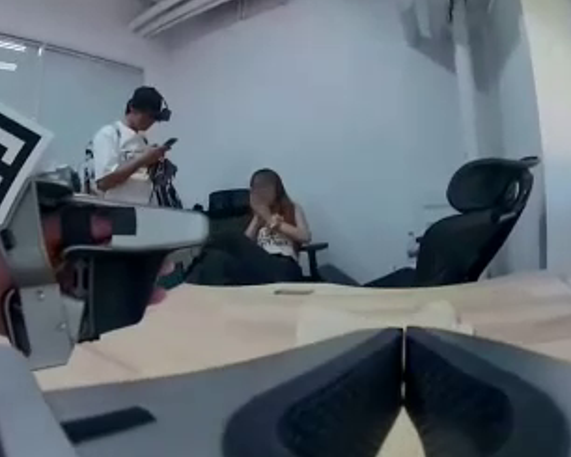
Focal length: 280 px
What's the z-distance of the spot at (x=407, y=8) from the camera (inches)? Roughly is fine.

It's 48 inches away.

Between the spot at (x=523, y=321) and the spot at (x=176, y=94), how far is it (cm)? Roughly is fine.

Straight line: 335 centimetres.

